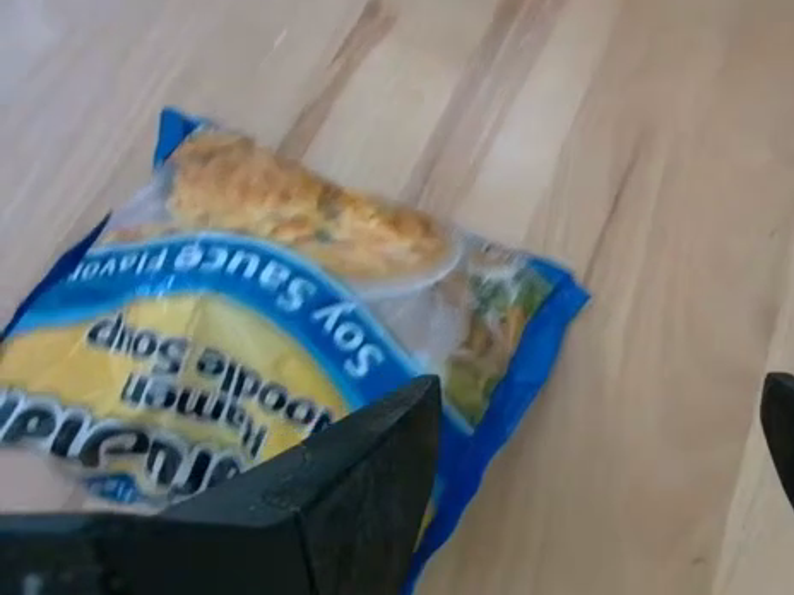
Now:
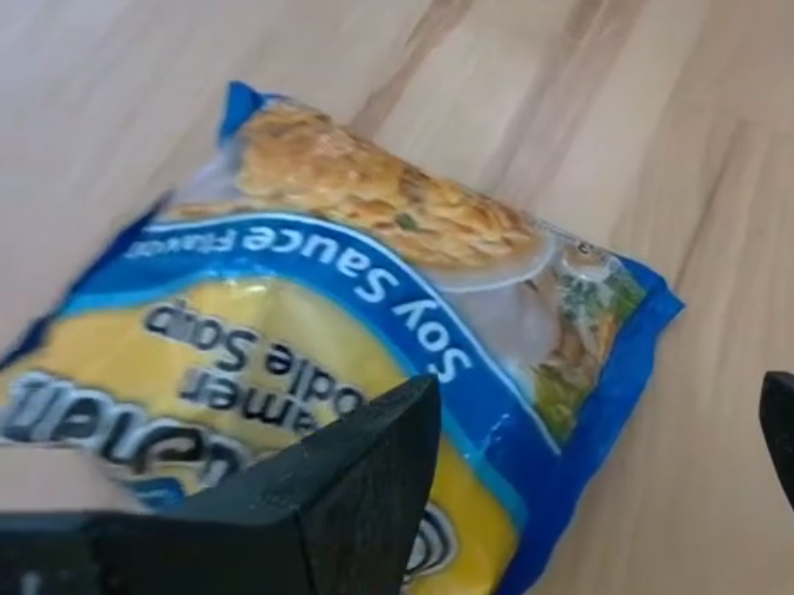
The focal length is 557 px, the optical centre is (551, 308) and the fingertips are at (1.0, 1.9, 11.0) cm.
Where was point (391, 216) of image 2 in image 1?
[310, 230]
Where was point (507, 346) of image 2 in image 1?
[417, 341]
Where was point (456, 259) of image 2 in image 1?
[370, 266]
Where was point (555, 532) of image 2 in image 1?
[464, 501]
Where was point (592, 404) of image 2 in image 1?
[503, 388]
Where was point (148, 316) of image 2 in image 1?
[90, 331]
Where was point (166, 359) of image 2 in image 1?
[107, 368]
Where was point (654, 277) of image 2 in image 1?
[560, 273]
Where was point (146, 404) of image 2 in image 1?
[91, 407]
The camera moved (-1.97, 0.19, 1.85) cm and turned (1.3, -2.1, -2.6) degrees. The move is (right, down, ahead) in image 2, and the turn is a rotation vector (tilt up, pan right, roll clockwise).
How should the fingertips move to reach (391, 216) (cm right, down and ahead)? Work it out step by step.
Match in image 1: (310, 230)
Lens distortion: small
Corrected for the turn = (310, 230) rotated by (-1.3, 2.1, 2.6) degrees = (338, 234)
Parallax in x = 338 - 391 = -53 px
Pixels from centre = 338 - 551 = -213 px
Depth = (focal length * move right - pixels from centre * move ahead) / parallax = (557 * (-1.97) - (-213) * 1.85) / (-53) = (-1097.29 - (-394.05)) / (-53) = -703.24 / (-53) = 13.3 cm
Right of the camera = (x - centre x) * depth / focal length = (391 - 551) * 13.3 / 557 = -3.8 cm
Down from the camera = (y - centre y) * depth / focal length = (216 - 308) * 13.3 / 557 = -2.2 cm
Offset = (right, down, depth) - fingertips = (-3.8, -2.2, 13.3) - (1.0, 1.9, 11.0) = (-4.8, -4.1, 2.3) cm
Between the fingers? no
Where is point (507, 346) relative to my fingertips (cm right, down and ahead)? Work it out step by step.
Match in image 1: (417, 341)
Lens distortion: small
Corrected for the turn = (417, 341) rotated by (-1.3, 2.1, 2.6) degrees = (437, 348)
Parallax in x = 437 - 507 = -70 px
Pixels from centre = 437 - 551 = -114 px
Depth = (focal length * move right - pixels from centre * move ahead) / parallax = (557 * (-1.97) - (-114) * 1.85) / (-70) = (-1097.29 - (-210.9)) / (-70) = -886.39 / (-70) = 12.7 cm
Right of the camera = (x - centre x) * depth / focal length = (507 - 551) * 12.7 / 557 = -1.0 cm
Down from the camera = (y - centre y) * depth / focal length = (346 - 308) * 12.7 / 557 = 0.9 cm
Offset = (right, down, depth) - fingertips = (-1.0, 0.9, 12.7) - (1.0, 1.9, 11.0) = (-2.0, -1.0, 1.7) cm
Between the fingers? no
